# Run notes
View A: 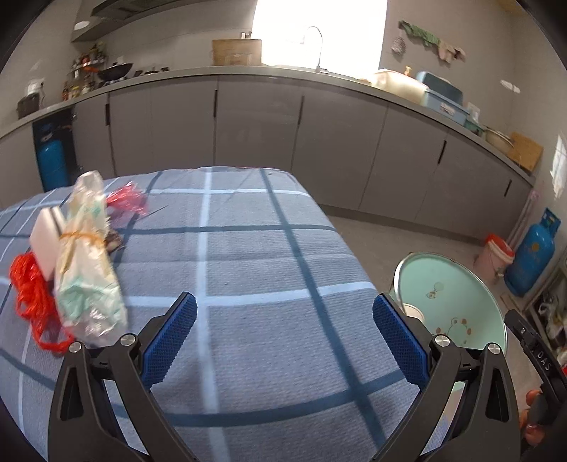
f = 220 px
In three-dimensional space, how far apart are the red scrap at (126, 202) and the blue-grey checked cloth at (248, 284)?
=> Approx. 0.208 m.
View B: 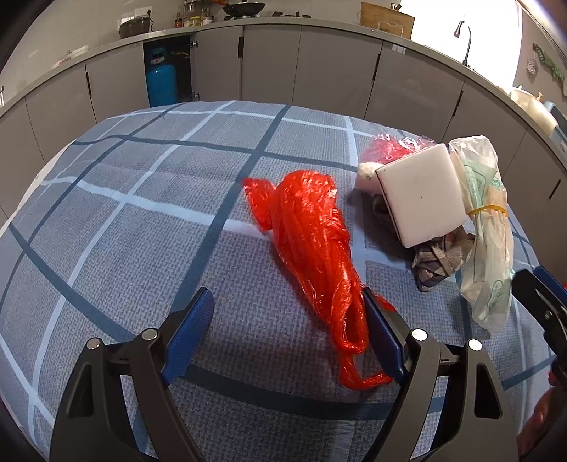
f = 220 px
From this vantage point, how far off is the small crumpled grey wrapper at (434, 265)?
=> Approx. 0.128 m.
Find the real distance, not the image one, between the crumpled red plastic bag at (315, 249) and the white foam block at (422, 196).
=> Approx. 0.080 m.
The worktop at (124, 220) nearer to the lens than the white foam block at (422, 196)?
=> Nope.
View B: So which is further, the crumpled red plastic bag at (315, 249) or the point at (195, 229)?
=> The point at (195, 229).
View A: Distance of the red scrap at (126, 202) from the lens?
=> Approx. 0.243 m.
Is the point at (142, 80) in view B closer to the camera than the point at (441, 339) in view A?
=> Nope.
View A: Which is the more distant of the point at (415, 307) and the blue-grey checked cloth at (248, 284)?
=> The point at (415, 307).
